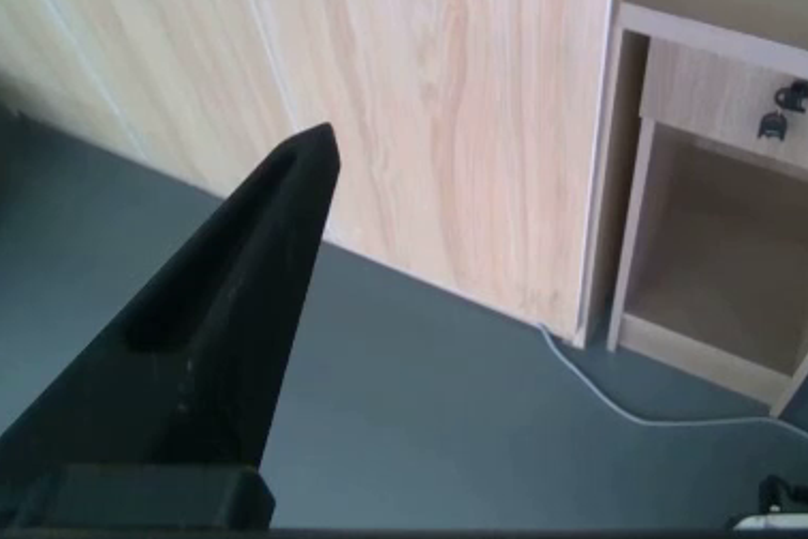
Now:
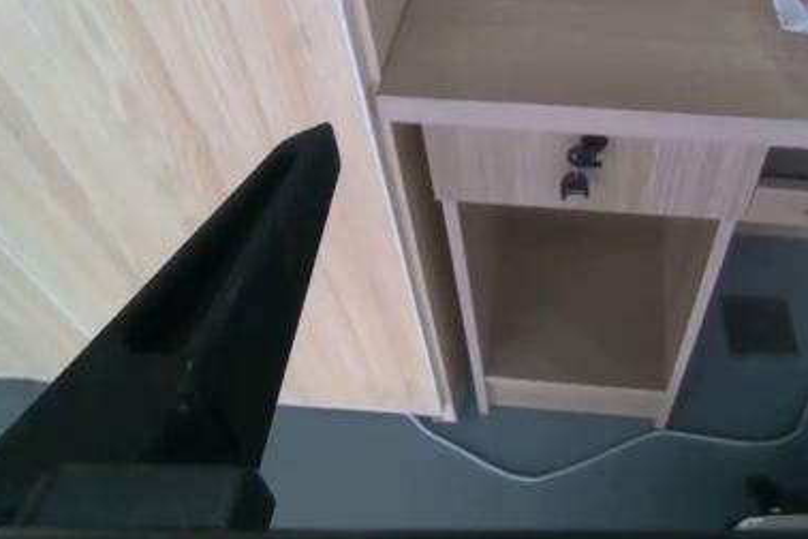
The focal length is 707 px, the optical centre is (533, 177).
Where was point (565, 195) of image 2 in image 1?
[761, 135]
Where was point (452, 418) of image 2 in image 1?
[580, 344]
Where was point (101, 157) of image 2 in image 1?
[379, 13]
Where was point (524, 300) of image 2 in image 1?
[675, 257]
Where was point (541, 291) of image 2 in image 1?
[693, 254]
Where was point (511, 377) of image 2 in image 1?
[648, 320]
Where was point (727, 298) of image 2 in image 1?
out of view
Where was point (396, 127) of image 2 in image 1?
[627, 35]
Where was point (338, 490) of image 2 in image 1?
[468, 374]
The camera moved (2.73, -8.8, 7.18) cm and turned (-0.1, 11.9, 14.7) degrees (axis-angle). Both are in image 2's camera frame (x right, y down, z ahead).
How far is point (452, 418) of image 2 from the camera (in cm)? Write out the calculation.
In image 1: (580, 344)
Lens distortion: small
With the camera's turn undone = (580, 344) rotated by (0.1, -11.9, -14.7) degrees = (475, 344)
Shift in y = 344 - 418 = -74 px
Pixels from centre = 344 - 177 = 167 px
Depth = (focal length * move down - pixels from centre * move ahead) / shift = (707 * (-8.8) - 167 * 7.18) / (-74) = (-6221.6 - 1199.06) / (-74) = -7420.66 / (-74) = 100.3 cm
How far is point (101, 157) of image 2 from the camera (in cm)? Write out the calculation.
In image 1: (379, 13)
Lens distortion: small
With the camera's turn undone = (379, 13) rotated by (0.1, -11.9, -14.7) degrees = (176, 67)
Shift in y = 67 - 157 = -90 px
Pixels from centre = 67 - 177 = -110 px
Depth = (focal length * move down - pixels from centre * move ahead) / shift = (707 * (-8.8) - (-110) * 7.18) / (-90) = (-6221.6 - (-789.8)) / (-90) = -5431.8 / (-90) = 60.4 cm
